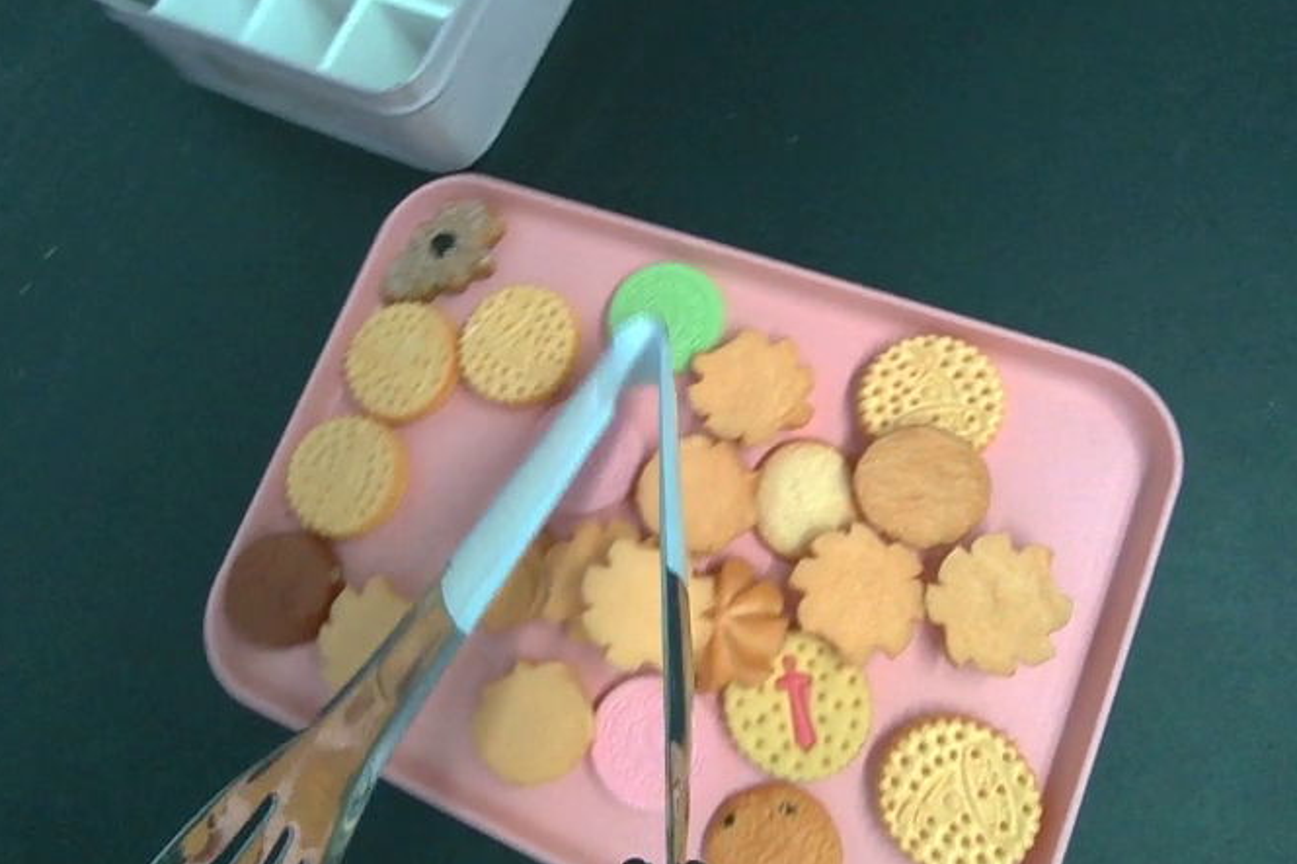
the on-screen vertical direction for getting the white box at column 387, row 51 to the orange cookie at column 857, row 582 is down
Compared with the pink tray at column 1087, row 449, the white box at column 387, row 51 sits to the left in the photo.
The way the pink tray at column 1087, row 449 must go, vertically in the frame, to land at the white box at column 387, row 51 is up.
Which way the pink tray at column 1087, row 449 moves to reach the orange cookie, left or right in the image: left.
